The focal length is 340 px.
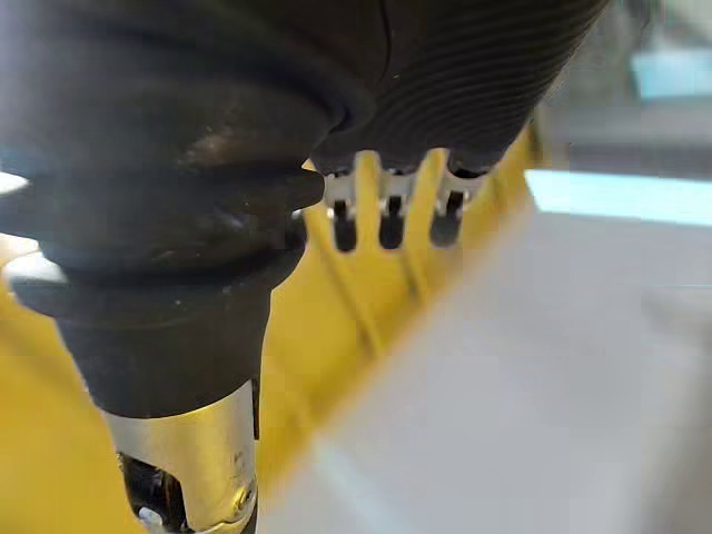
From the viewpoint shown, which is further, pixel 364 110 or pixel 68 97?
pixel 364 110

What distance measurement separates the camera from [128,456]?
0.08 metres

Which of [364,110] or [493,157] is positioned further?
[493,157]

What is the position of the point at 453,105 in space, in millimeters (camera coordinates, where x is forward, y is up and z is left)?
(73, 38, -23)

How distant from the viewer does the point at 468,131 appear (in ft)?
0.27

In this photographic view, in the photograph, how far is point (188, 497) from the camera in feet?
0.28

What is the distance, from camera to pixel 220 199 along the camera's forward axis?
54mm

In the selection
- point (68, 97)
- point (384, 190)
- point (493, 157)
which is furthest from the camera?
point (384, 190)

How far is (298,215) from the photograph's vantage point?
0.07 m

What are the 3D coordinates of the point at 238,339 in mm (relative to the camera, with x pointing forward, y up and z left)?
(71, -12, 23)

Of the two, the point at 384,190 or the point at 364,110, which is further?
the point at 384,190

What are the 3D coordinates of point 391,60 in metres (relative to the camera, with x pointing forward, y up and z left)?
(0.060, 0.039, -0.008)

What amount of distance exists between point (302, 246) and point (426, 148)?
1.74 inches

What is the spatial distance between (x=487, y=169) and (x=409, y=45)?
0.06 meters

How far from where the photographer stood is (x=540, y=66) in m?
0.06

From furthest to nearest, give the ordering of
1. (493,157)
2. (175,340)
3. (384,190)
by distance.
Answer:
(384,190) → (493,157) → (175,340)

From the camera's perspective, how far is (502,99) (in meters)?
0.07

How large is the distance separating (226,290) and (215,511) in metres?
0.07

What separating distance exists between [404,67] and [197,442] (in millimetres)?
92

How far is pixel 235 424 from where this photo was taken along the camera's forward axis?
8.4 cm

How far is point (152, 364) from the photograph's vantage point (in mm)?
65

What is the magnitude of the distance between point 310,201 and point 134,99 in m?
0.04
